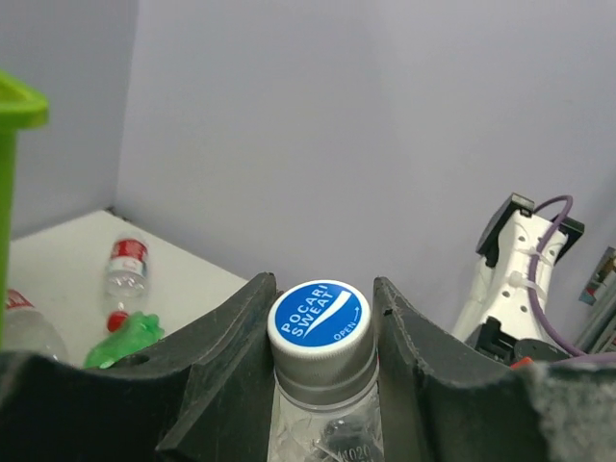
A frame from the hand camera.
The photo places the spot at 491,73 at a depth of 69.8 cm.
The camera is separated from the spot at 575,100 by 67.5 cm.
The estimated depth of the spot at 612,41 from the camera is 63.5 cm.
